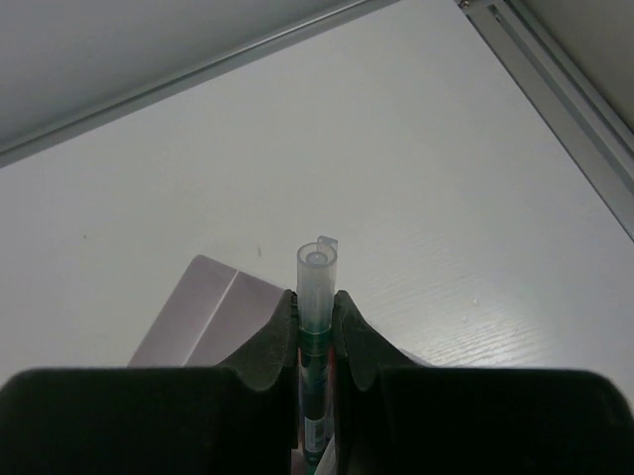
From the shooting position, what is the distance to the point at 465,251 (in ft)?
0.994

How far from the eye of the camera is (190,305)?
281 mm

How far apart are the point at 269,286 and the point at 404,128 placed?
214mm

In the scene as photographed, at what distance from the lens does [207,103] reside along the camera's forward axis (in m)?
0.408

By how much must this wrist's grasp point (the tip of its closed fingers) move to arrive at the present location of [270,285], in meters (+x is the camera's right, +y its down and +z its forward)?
(-0.026, 0.002, 0.065)

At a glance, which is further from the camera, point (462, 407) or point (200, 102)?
point (200, 102)

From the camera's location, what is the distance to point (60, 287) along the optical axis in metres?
0.360

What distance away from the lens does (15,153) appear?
451mm

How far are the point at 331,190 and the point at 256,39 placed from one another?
23.0 centimetres

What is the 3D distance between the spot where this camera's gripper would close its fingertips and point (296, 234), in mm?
189

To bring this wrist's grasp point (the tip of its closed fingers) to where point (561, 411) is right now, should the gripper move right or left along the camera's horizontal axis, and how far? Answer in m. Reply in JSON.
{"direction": "right", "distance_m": 0.022}

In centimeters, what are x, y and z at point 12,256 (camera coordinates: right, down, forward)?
(-30.8, 1.6, 38.3)

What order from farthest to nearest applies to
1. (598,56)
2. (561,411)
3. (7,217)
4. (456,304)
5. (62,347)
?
(7,217) > (598,56) > (62,347) > (456,304) > (561,411)

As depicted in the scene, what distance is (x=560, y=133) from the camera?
337mm

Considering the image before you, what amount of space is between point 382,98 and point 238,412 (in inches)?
14.40

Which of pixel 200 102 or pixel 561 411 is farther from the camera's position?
pixel 200 102

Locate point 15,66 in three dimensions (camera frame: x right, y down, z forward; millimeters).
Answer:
(-330, -187, 415)

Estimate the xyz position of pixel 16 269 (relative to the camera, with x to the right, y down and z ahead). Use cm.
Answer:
(-29.9, 2.9, 37.7)

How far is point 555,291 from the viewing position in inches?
11.05

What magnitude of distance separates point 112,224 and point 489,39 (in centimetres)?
41.6

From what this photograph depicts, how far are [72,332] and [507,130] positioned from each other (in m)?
0.419

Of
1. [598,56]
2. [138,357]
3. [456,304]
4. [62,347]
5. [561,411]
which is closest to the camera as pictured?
[561,411]

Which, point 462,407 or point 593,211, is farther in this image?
point 593,211

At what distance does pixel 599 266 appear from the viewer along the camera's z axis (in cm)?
28.1

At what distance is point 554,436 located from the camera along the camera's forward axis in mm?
30

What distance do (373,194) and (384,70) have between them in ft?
0.447

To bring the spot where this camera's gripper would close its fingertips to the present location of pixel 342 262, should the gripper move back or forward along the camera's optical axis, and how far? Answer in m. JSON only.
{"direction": "forward", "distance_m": 0.169}
